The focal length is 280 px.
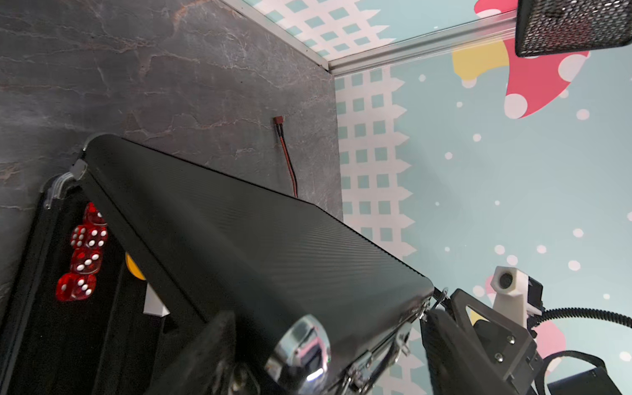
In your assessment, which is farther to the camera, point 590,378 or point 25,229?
point 590,378

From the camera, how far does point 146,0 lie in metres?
0.278

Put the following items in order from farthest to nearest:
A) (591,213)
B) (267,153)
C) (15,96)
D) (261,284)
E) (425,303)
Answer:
(591,213) > (267,153) > (425,303) > (15,96) > (261,284)

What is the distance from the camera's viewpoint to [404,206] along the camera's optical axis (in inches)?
25.76

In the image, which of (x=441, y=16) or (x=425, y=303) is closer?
(x=425, y=303)

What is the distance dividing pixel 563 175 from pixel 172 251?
643mm

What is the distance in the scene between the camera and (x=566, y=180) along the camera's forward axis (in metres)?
0.494

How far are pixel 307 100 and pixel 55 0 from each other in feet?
1.260

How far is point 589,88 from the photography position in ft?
1.518

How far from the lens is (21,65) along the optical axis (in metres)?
0.204

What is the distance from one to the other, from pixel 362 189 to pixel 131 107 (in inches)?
20.77

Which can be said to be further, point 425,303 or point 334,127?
point 334,127

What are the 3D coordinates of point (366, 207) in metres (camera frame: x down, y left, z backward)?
(0.022, -0.128, -0.703)

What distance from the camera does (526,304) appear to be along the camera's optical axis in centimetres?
33.5

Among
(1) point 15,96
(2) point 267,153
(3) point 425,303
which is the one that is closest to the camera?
(1) point 15,96

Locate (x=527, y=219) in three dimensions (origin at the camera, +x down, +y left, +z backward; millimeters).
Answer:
(40, -416, -533)

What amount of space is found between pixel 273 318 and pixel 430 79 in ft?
2.085

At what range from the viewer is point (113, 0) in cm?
25.3

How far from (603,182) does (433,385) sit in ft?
2.003

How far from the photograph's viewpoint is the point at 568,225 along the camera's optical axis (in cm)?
50.1

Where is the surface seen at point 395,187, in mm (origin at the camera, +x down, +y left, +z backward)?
(-24, -190, -662)

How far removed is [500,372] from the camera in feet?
0.920

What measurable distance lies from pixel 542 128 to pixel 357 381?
594 mm
